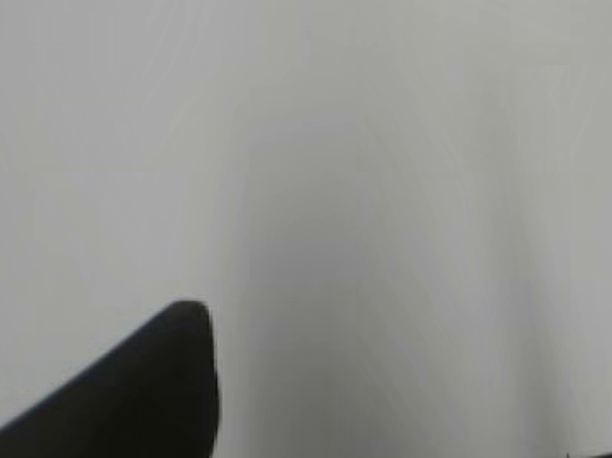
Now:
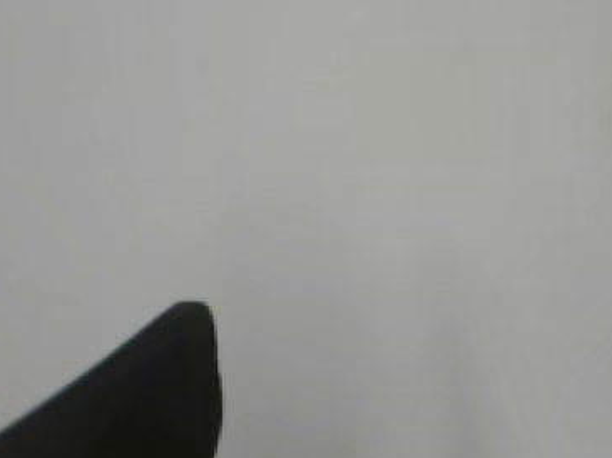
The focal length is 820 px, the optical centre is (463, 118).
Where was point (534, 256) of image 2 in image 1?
[573, 38]
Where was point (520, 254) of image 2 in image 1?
[558, 36]
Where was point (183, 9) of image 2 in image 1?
out of view
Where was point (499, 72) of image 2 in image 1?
out of view
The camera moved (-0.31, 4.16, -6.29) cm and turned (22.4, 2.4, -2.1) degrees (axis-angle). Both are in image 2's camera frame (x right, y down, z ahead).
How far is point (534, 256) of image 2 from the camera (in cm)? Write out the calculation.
Same point in image 1: (573, 38)
Lens distortion: small
With the camera's turn undone = (573, 38) rotated by (-22.4, -2.4, 2.1) degrees = (538, 369)
Shift in y = 369 - 256 = 113 px
Pixels from centre = 369 - 118 = 251 px
Depth = (focal length × move down - pixels from centre × move ahead) / shift = (820 × 4.16 - 251 × (-6.29)) / 113 = (3411.2 - (-1578.79)) / 113 = 4989.99 / 113 = 44.2 cm
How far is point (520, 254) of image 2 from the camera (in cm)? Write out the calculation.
Same point in image 1: (558, 36)
Lens distortion: small
With the camera's turn undone = (558, 36) rotated by (-22.4, -2.4, 2.1) degrees = (523, 367)
Shift in y = 367 - 254 = 113 px
Pixels from centre = 367 - 118 = 249 px
Depth = (focal length × move down - pixels from centre × move ahead) / shift = (820 × 4.16 - 249 × (-6.29)) / 113 = (3411.2 - (-1566.21)) / 113 = 4977.41 / 113 = 44.0 cm
